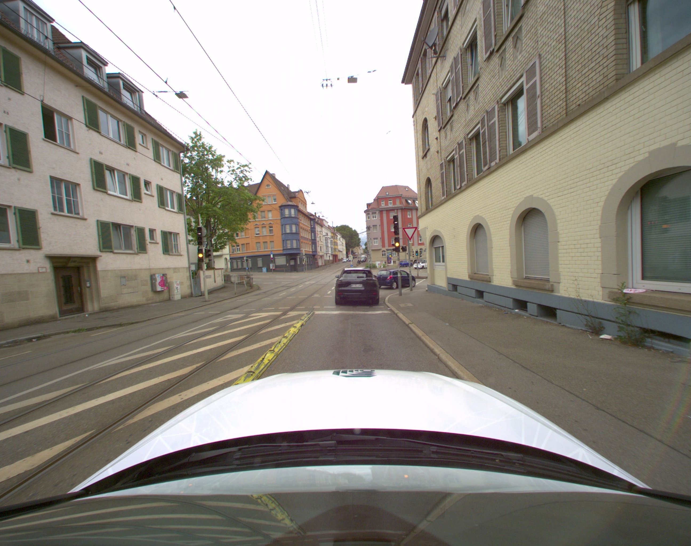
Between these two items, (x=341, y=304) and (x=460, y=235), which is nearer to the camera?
(x=460, y=235)

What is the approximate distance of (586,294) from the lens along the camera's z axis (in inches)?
191

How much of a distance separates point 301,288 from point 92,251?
12254mm

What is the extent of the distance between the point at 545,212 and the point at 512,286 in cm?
220

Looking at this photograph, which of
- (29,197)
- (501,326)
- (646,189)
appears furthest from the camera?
(29,197)

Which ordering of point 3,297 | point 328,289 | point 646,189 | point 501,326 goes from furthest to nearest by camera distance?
point 328,289 → point 3,297 → point 501,326 → point 646,189

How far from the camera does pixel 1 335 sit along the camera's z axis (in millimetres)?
8016

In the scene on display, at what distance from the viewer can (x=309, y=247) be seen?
70.2 m

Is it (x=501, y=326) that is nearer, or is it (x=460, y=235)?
(x=501, y=326)

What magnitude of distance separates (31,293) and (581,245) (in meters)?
17.2

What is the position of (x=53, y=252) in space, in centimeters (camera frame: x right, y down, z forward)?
(-1214, -76, 1060)

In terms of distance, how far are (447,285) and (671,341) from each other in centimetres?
842

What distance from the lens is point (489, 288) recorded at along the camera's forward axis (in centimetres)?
820

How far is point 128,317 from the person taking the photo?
1078cm

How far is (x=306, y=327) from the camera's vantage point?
707 centimetres

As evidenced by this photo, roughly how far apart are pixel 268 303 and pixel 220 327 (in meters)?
5.05

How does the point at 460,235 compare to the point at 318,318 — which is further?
the point at 460,235

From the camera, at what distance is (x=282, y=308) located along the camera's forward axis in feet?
35.6

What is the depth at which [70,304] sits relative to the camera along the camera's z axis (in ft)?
37.6

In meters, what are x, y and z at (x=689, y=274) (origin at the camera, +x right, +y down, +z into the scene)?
(4.68, 0.05, 3.57)

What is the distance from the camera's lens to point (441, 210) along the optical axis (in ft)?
40.0

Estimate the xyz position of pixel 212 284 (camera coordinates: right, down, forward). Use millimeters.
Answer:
(-12210, 1173, 22872)

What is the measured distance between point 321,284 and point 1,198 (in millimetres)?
18220
